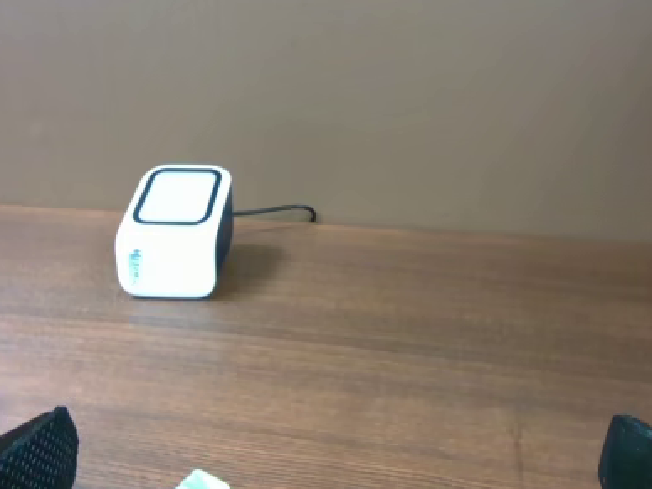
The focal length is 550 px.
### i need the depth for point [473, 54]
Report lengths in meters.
roughly 0.549 meters

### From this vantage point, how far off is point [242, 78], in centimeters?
roughly 59.6 centimeters

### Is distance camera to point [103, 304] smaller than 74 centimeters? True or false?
true

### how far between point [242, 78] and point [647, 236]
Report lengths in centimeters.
roughly 48.6 centimeters

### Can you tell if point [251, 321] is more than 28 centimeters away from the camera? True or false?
true

